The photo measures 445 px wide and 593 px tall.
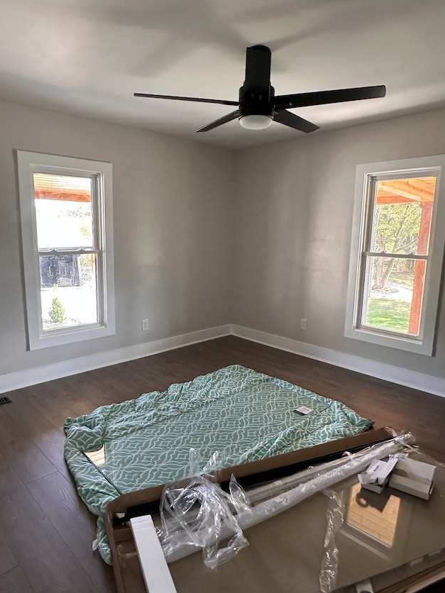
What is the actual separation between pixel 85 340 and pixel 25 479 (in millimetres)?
1832

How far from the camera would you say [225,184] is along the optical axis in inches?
199

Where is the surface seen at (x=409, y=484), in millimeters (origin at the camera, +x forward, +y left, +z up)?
(1795, -866, -875)

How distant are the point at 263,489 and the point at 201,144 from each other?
3.97 metres

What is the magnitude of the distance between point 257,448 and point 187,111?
284 centimetres

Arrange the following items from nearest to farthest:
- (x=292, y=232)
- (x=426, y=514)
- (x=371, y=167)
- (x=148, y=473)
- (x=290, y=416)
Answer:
(x=426, y=514), (x=148, y=473), (x=290, y=416), (x=371, y=167), (x=292, y=232)

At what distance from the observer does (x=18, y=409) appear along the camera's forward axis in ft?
10.1

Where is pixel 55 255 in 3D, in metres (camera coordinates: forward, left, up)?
(3.67, 1.58, 0.39)

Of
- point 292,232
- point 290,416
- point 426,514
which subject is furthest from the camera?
point 292,232

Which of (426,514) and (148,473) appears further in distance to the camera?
(148,473)

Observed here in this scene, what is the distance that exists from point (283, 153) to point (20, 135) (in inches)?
108

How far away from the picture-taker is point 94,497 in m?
2.04

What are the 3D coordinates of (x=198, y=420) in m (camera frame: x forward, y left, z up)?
(2.93, 0.18, -0.94)

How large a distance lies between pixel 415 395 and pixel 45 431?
308cm

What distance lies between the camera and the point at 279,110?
2240 millimetres

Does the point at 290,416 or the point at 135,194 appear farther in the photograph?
the point at 135,194

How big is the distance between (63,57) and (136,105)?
940mm

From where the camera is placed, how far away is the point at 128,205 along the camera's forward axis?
409cm

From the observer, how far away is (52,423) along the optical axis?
287cm

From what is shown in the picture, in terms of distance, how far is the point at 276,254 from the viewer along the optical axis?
4791 mm

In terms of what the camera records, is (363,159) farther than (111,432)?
Yes

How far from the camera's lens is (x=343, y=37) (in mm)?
2108

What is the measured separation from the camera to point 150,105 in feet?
10.7
